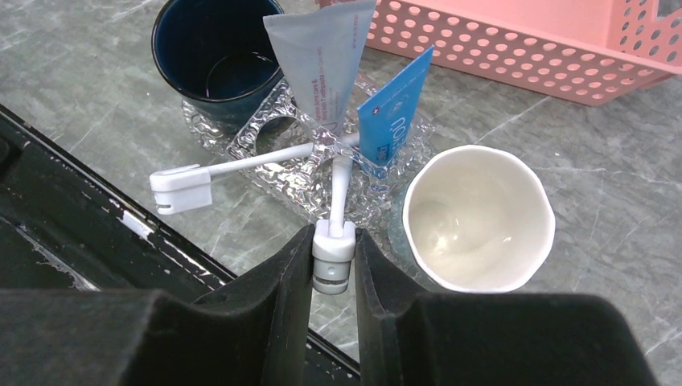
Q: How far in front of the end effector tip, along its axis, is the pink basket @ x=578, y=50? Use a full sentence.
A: The along-axis distance from the fingertips to the pink basket @ x=578, y=50 works out to 0.158m.
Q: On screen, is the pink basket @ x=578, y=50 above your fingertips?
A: Yes.
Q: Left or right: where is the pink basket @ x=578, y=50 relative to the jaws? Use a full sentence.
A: The side of the gripper that the pink basket @ x=578, y=50 is on is the right.
